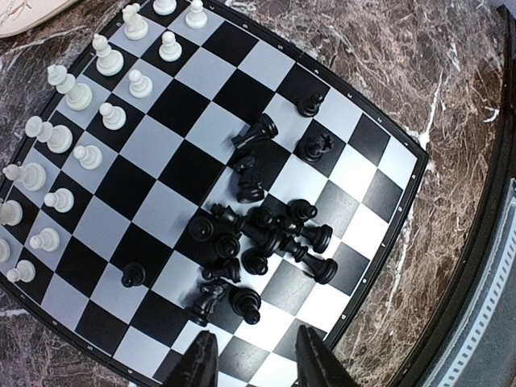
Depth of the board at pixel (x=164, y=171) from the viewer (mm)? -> 169 millimetres, roughly.
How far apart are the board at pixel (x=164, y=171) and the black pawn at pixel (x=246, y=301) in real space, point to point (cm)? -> Roughly 9.7 centimetres in a straight line.
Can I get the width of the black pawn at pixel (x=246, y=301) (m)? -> About 0.018 metres.
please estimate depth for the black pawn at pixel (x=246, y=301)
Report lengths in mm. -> Somewhere near 166 millimetres.
